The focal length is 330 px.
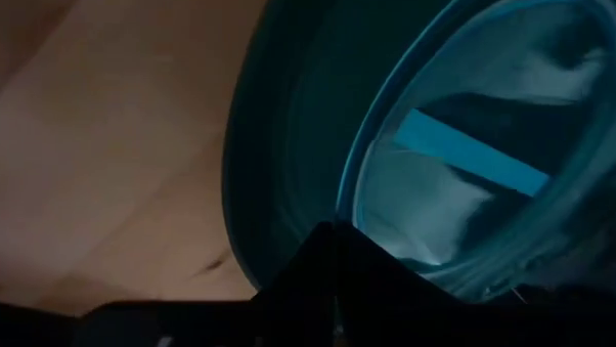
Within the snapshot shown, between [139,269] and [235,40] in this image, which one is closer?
[235,40]

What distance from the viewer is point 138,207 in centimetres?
12.4

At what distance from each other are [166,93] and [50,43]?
29 mm

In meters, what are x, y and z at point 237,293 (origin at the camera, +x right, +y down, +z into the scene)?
(-0.038, 0.065, 0.177)

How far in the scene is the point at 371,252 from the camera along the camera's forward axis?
0.261 feet

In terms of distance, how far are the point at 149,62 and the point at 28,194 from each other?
0.063 meters

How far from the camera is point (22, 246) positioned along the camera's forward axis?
118 millimetres

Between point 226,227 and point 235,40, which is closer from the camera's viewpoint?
point 235,40

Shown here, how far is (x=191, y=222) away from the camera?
13.7 cm

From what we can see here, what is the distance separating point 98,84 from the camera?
0.092 m

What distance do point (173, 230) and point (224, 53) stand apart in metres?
0.078

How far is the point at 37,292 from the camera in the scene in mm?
133

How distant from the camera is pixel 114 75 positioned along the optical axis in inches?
3.60

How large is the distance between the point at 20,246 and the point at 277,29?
0.119 metres

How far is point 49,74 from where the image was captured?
0.086 m

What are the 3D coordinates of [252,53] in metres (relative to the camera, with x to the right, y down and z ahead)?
(-0.017, -0.035, 0.099)

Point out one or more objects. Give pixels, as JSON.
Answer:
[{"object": "teal plate", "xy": [314, 126]}]
